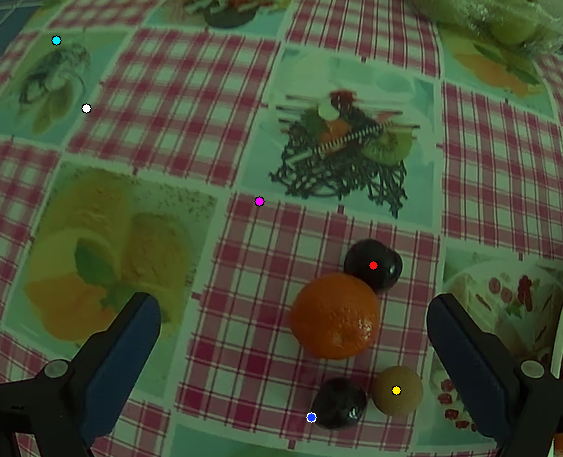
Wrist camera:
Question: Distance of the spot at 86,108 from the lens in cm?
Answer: About 21.1 centimeters

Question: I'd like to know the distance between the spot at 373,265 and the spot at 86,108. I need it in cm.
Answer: About 21.9 centimeters

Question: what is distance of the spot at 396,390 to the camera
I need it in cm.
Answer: About 14.1 centimeters

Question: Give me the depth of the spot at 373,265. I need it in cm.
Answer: About 15.8 centimeters

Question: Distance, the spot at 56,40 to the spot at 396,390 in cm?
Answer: About 37.3 centimeters

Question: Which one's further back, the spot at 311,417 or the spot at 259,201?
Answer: The spot at 259,201

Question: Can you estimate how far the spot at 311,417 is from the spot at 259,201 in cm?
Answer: About 11.9 centimeters

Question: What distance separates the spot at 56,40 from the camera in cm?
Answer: About 23.6 centimeters

